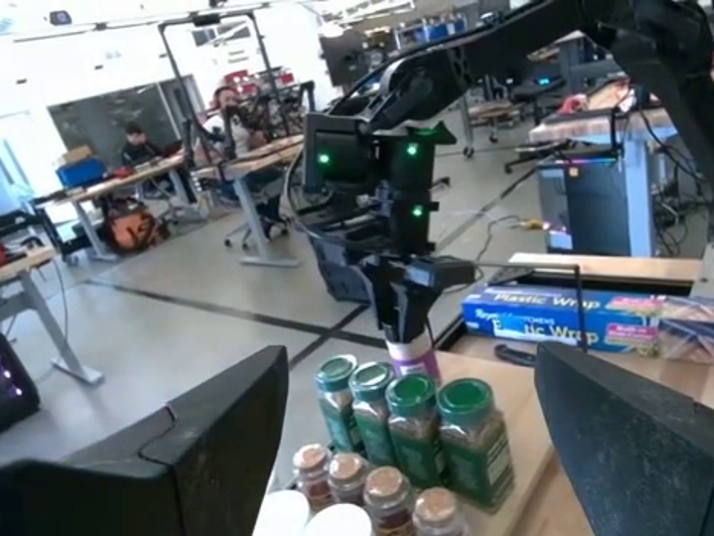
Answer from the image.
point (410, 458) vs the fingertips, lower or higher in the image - Lower
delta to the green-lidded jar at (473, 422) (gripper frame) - Right 70mm, down 179mm, forward 225mm
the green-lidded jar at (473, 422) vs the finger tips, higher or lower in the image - Lower
